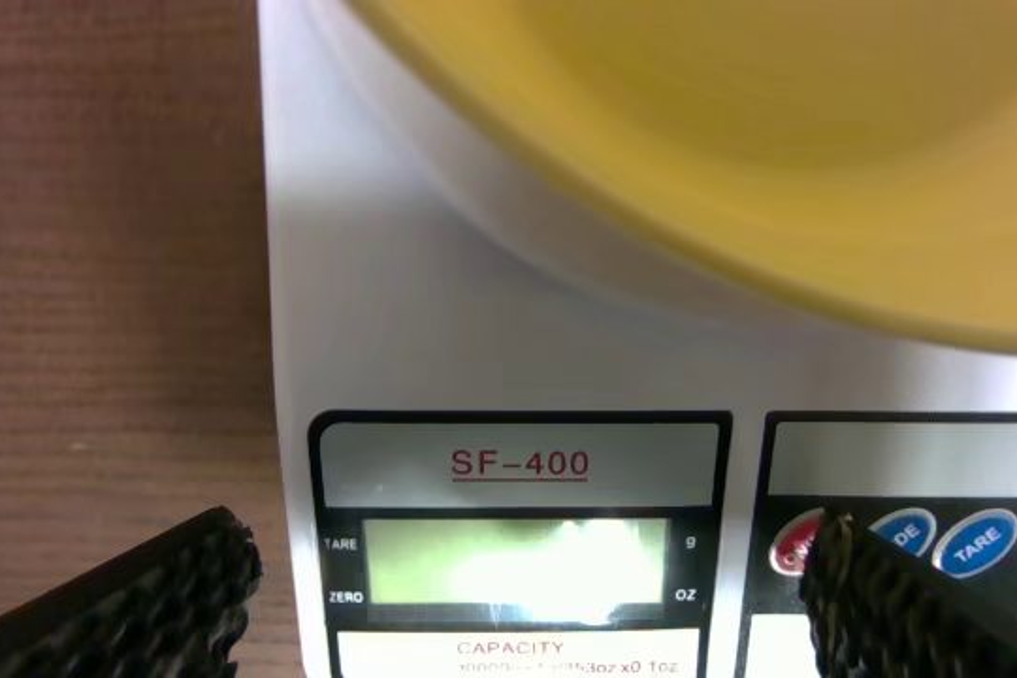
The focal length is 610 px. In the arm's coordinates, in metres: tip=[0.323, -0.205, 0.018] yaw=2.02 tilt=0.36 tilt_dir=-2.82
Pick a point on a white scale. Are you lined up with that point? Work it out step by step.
White scale: pixel (567, 452)
Going straight down, the gripper lands at: (530, 535)
Offset right in the picture: about 0.006 m
Offset up in the picture: about 0.015 m
Picture right, in the arm's axes = (cos(yaw), sin(yaw)) = (cos(2.02), sin(2.02)) = (-0.434, 0.901)
Picture up, in the arm's axes = (-sin(yaw), cos(yaw)) = (-0.901, -0.434)
Move = offset right * picture right + offset up * picture up = 0.006 * (-0.434, 0.901) + 0.015 * (-0.901, -0.434) = (-0.016, -0.001) m
New position = tip + move = (0.323, -0.205) + (-0.016, -0.001) = (0.307, -0.206) m
Length of the move = sqrt((-0.016)^2 + (-0.001)^2) = 0.016 m
Lined up (within 0.02 m)? 0.016 < 0.02, so yes
